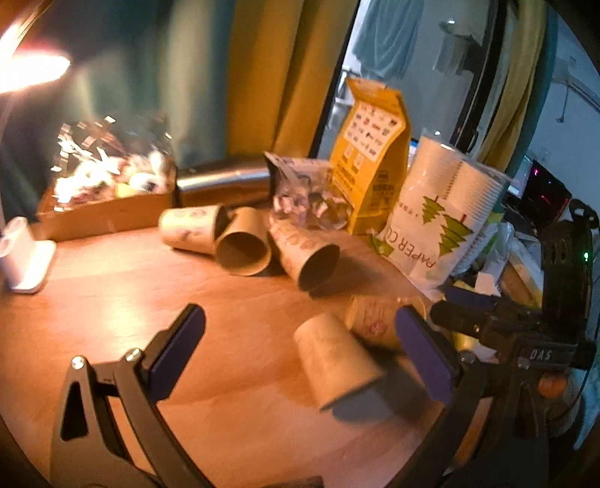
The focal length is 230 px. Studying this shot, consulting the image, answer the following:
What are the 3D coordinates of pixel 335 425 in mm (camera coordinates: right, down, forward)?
(37, 183, 178)

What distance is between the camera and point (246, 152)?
390 mm

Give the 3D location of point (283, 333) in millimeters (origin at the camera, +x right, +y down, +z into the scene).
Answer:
(-17, 102, 250)

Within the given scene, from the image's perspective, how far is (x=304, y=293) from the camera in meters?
0.30

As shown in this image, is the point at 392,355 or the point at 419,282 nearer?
the point at 392,355

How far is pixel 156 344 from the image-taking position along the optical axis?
0.07 meters

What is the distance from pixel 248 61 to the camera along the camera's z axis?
249mm

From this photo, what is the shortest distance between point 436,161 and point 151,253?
424 millimetres

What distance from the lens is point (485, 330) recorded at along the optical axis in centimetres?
10.3

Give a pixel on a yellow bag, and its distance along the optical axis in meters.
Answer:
(375, 165), 0.322 meters

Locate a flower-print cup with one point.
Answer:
[375,319]

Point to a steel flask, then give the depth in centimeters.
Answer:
(221, 180), 34.9 centimeters

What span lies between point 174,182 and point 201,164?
0.192 feet

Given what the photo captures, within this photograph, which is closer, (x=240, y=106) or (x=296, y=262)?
(x=296, y=262)

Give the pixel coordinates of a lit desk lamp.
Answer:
(22,255)

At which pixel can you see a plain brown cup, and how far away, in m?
(337, 364), 0.173 m

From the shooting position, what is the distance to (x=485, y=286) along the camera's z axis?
0.27 m

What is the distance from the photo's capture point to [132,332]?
0.642 feet

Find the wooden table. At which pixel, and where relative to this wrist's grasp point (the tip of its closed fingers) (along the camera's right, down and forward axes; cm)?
(112, 300), offset (-23.2, 3.6, 8.2)

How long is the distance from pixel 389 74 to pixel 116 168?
4.840 feet

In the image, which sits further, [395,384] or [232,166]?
[232,166]

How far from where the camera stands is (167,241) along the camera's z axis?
0.916ft

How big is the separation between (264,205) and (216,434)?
373mm
